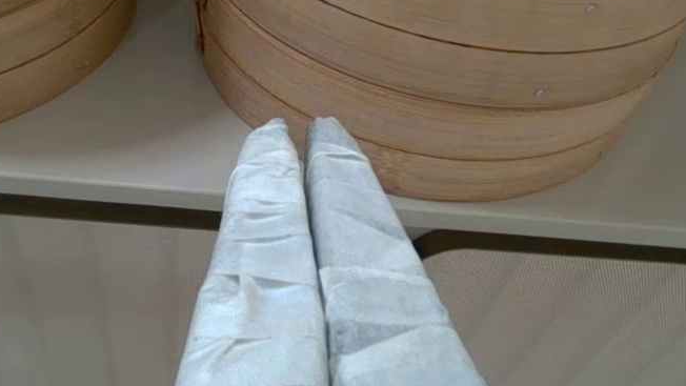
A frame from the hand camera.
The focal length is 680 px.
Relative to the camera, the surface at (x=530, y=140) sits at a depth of 0.268 meters.
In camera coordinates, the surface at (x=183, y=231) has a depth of 0.287 meters.
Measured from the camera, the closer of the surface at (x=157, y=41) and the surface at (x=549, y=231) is the surface at (x=549, y=231).
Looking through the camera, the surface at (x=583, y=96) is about 0.260 meters away.
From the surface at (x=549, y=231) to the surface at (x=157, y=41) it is 0.213 meters.
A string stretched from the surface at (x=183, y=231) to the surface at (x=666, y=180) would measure 0.209 meters.
